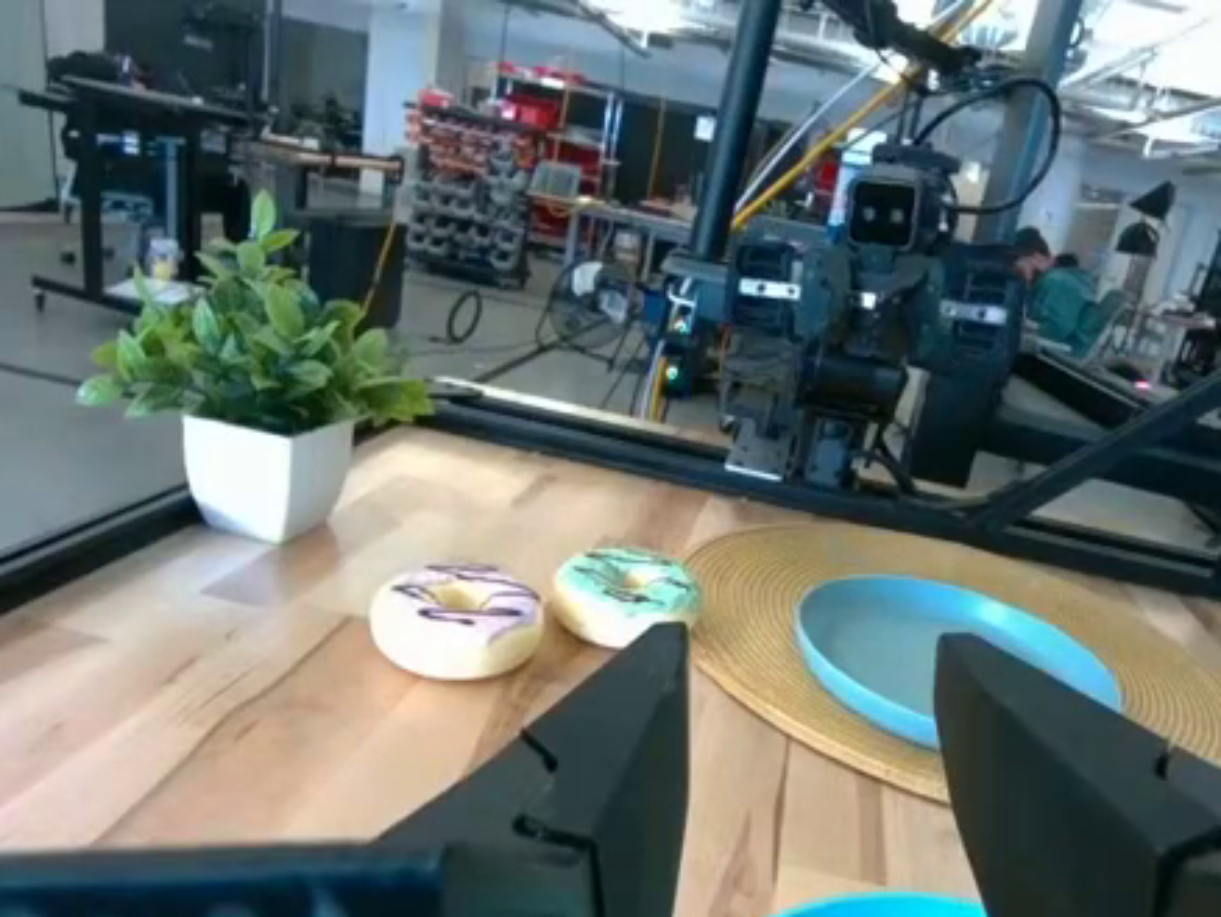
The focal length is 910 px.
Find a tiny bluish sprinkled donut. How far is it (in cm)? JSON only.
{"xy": [452, 611], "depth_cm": 40.4}
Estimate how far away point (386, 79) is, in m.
4.10
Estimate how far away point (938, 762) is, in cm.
42.9
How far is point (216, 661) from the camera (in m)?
0.39
